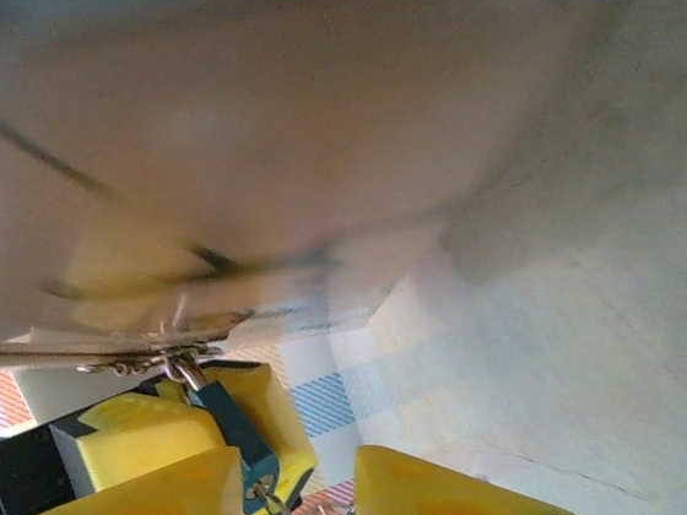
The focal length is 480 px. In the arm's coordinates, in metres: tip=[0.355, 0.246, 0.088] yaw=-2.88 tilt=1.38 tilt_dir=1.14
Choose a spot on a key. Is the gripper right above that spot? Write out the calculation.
Key: at (266, 489)
Going straight down, the gripper lands at: (660, 349)
Offset right in the picture ~ 0.006 m (measured parallel to the ground, though from here the point appears left of the landing spot)
Offset up in the picture ~ -0.029 m
Picture right, in the arm's axes = (cos(yaw), sin(yaw)) = (cos(-2.88), sin(-2.88)) = (-0.966, -0.259)
Picture up, in the arm's axes = (-sin(yaw), cos(yaw)) = (0.259, -0.966)
Move = offset right * picture right + offset up * picture up = 0.006 * (-0.966, -0.259) + (-0.029) * (0.259, -0.966) = (-0.013, 0.026) m
Target = tip + move = (0.355, 0.246) + (-0.013, 0.026) = (0.342, 0.272) m
Length of the move = sqrt((-0.013)**2 + 0.026**2) = 0.029 m
Lined up (within 0.02 m)? 0.029 >= 0.02, so no
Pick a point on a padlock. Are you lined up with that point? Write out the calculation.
Padlock: at (231, 424)
Going straight down, the gripper lands at: (660, 349)
Offset right in the picture ~ -0.012 m
Offset up in the picture ~ -0.018 m
Picture right, in the arm's axes = (cos(yaw), sin(yaw)) = (cos(-2.88), sin(-2.88)) = (-0.966, -0.259)
Picture up, in the arm's axes = (-sin(yaw), cos(yaw)) = (0.259, -0.966)
Move = offset right * picture right + offset up * picture up = -0.012 * (-0.966, -0.259) + (-0.018) * (0.259, -0.966) = (0.007, 0.020) m
Target = tip + move = (0.355, 0.246) + (0.007, 0.020) = (0.362, 0.266) m
Length of the move = sqrt(0.007**2 + 0.020**2) = 0.021 m
Lined up (within 0.02 m)? 0.021 >= 0.02, so no
